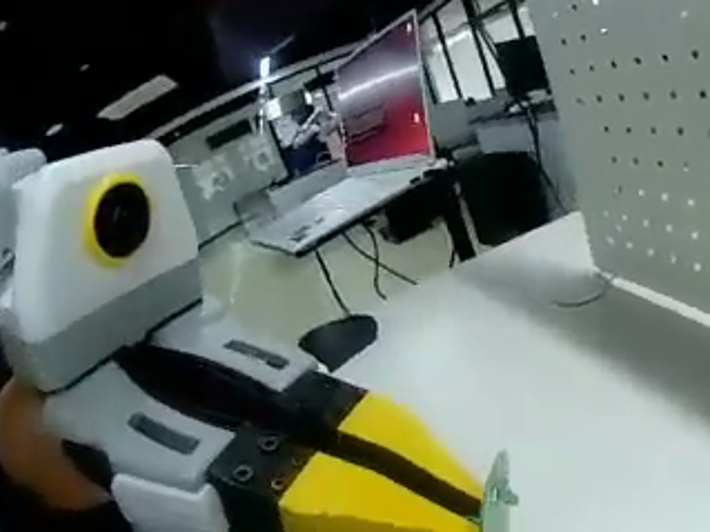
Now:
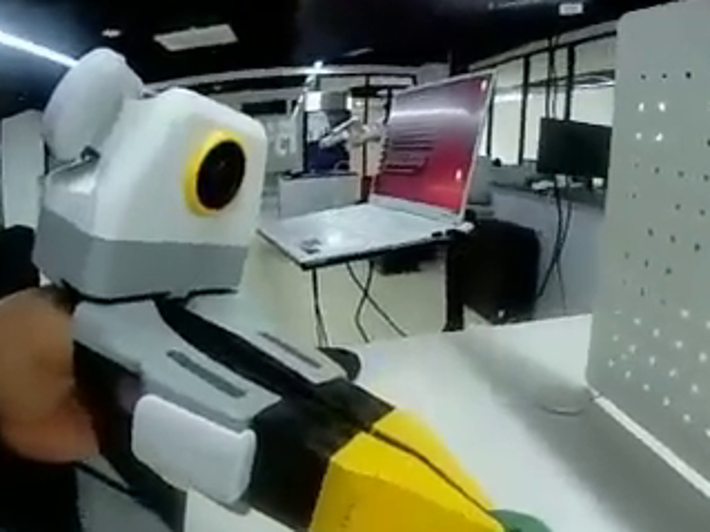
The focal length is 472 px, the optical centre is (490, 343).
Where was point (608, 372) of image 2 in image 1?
[612, 250]
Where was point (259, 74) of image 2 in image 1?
[210, 106]
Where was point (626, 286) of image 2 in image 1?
[598, 160]
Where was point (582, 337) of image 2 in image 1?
[580, 225]
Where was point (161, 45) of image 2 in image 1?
[106, 119]
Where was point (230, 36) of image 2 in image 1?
[168, 84]
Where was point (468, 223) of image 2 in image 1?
[442, 160]
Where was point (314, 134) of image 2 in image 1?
[287, 139]
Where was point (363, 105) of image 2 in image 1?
[323, 95]
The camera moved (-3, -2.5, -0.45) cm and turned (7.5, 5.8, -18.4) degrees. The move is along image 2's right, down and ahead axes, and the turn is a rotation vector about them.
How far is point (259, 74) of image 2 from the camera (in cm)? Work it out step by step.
Same point in image 1: (210, 106)
Lens distortion: too large to triangulate
Depth ~ 455.4 cm
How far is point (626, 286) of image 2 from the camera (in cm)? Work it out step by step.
Same point in image 1: (598, 160)
Lens distortion: too large to triangulate
Depth ~ 40.0 cm
